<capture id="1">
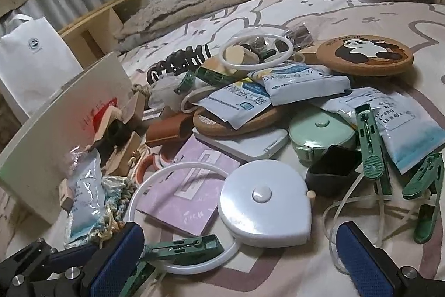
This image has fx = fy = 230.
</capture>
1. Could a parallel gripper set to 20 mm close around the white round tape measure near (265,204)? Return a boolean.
false
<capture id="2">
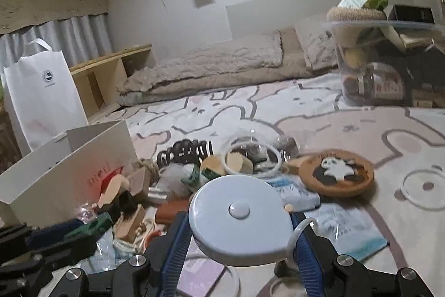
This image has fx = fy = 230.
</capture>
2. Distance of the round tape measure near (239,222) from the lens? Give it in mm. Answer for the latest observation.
about 108 mm
